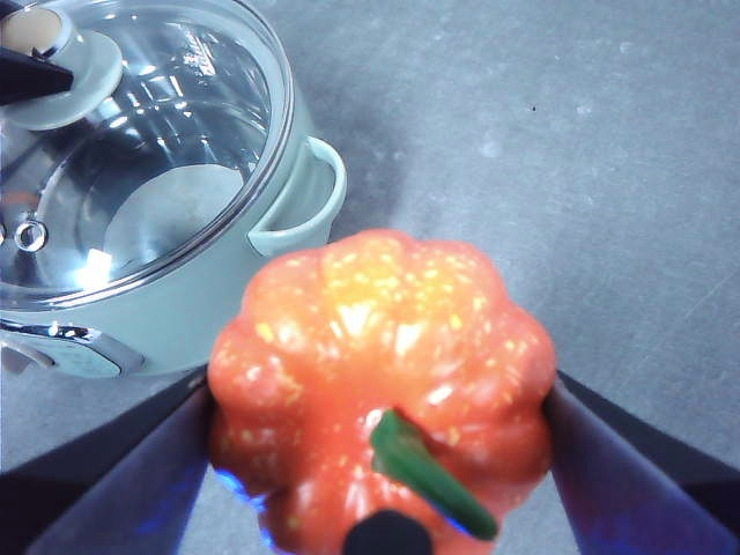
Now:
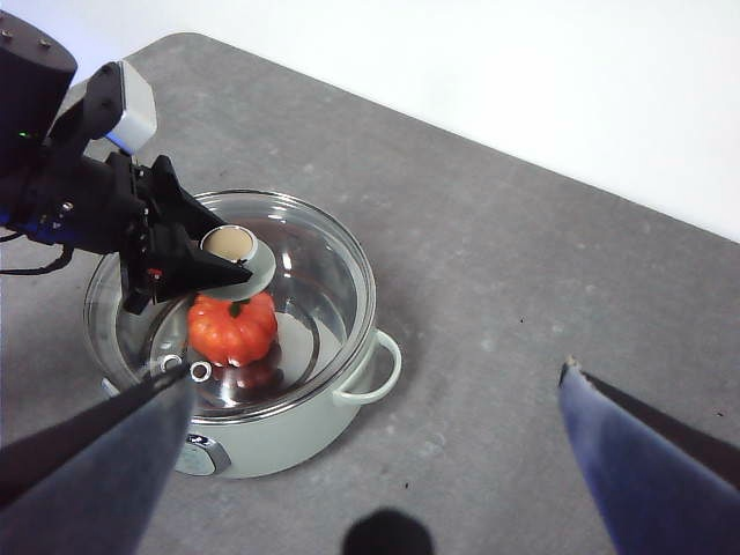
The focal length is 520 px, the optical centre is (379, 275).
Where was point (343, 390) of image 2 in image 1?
[265, 228]
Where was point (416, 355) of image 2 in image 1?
[395, 182]
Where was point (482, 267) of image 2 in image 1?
[472, 50]
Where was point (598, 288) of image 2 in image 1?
[636, 44]
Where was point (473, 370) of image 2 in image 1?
[473, 185]
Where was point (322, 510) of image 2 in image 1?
hidden
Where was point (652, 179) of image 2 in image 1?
out of view
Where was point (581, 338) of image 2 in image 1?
[618, 114]
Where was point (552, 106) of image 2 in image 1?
out of view
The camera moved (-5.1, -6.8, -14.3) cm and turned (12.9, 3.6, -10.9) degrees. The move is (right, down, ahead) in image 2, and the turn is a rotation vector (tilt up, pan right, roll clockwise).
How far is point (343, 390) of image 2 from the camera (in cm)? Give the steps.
In image 1: (265, 228)
Lens distortion: small
With the camera's turn undone = (265, 228) rotated by (-12.9, -3.6, 10.9) degrees = (230, 321)
Disparity in x = 230 - 343 = -113 px
Pixels from centre = 230 - 379 = -149 px
Depth = (focal length · move right - pixels from centre · move ahead) / disparity = (520 · (-5.1) - (-149) · (-14.3)) / (-113) = (-2652 - 2130.7) / (-113) = -4782.7 / (-113) = 42.3 cm
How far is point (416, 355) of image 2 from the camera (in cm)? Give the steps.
In image 1: (395, 182)
Lens distortion: small
With the camera's turn undone = (395, 182) rotated by (-12.9, -3.6, 10.9) degrees = (368, 301)
Disparity in y = 301 - 355 = -54 px
Pixels from centre = 301 - 275 = 26 px
Depth = (focal length · move down - pixels from centre · move ahead) / disparity = (520 · (-6.8) - 26 · (-14.3)) / (-54) = (-3536 - (-371.8)) / (-54) = -3164.2 / (-54) = 58.6 cm
